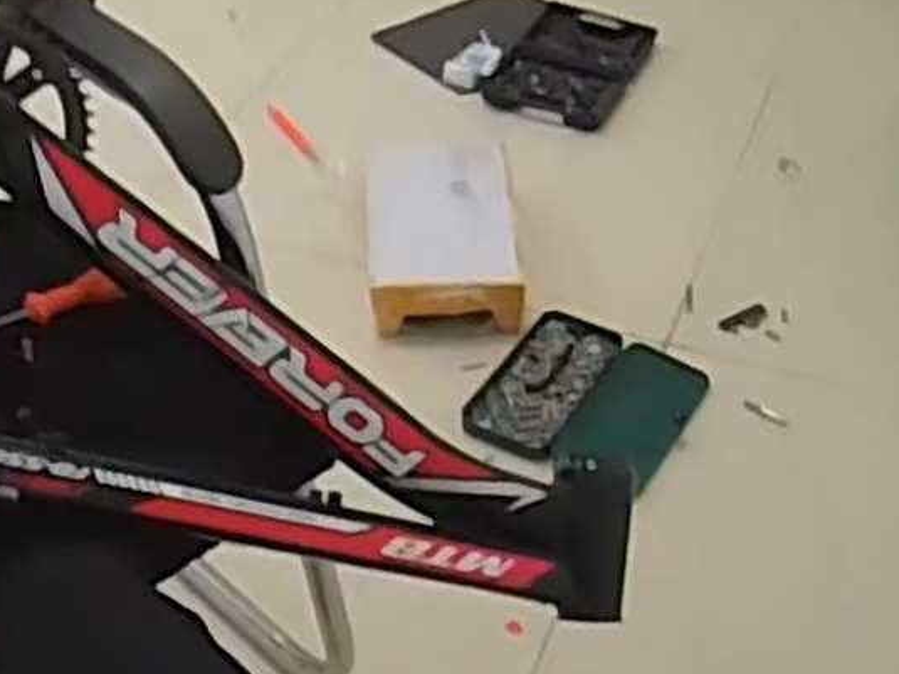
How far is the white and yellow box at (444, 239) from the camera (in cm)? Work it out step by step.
Endpoints: (444, 139), (444, 322)
True size ≈ 25.3 cm
Size in pixels = 322 - 139 = 183 px
Focal length ≈ 1280 px
Depth = focal length · true size / size in pixels = 1280 · 25.3 / 183 = 177.0 cm
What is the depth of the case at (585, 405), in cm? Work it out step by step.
Endpoints: (495, 368), (679, 441)
True size ≈ 25.0 cm
Size in pixels = √((679 - 495)² + (441 - 368)²) = 198 px
Depth = focal length · true size / size in pixels = 1280 · 25.0 / 198 = 161.6 cm
